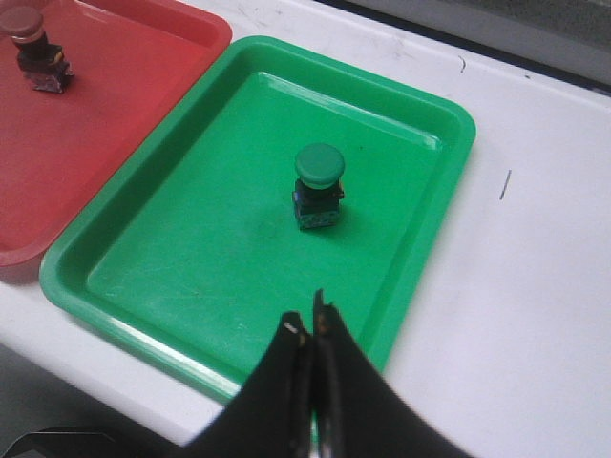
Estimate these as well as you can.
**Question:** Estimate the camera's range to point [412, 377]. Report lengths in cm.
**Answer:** 34.5

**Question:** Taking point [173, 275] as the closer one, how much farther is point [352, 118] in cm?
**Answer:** 10.0

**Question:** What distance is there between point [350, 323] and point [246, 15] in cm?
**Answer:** 38.7

